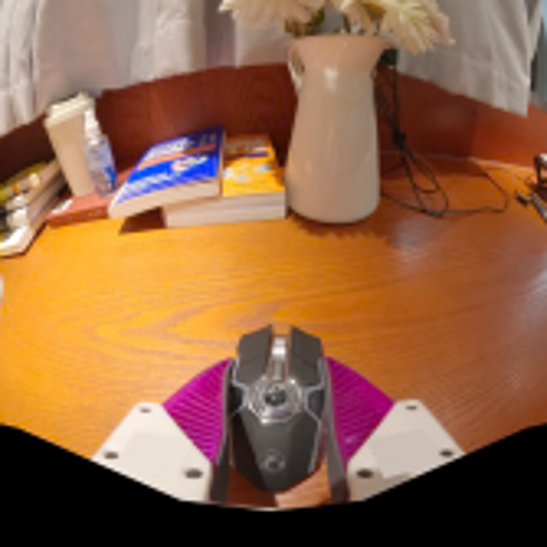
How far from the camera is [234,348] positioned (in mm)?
225

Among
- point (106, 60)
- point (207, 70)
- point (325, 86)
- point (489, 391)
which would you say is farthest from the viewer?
point (207, 70)

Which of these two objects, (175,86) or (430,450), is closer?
(430,450)

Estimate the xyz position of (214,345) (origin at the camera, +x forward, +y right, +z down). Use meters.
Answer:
(0.227, -0.048, 0.059)

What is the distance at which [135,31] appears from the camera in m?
0.285

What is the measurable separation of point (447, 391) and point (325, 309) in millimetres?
130

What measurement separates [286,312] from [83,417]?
0.202 m

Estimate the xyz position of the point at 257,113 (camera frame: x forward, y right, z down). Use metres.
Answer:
(0.446, -0.029, -0.280)

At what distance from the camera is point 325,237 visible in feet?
1.056

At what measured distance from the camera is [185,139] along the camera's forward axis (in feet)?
1.425

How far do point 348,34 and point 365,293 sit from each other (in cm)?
24.8

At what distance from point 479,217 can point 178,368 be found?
0.443 metres

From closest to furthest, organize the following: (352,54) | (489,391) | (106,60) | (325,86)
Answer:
(489,391) → (352,54) → (325,86) → (106,60)

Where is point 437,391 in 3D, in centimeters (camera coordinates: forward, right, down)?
(18.3, 12.7, 9.5)

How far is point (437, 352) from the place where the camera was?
20.9 centimetres

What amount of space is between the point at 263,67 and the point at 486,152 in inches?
22.21

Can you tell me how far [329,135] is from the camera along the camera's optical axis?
27.8 cm

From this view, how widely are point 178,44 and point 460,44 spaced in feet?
1.289

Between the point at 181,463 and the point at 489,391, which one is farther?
the point at 489,391

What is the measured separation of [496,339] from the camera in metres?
0.207

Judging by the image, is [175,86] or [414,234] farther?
[175,86]

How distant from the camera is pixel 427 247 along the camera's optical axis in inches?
11.97

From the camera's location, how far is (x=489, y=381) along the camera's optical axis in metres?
0.178
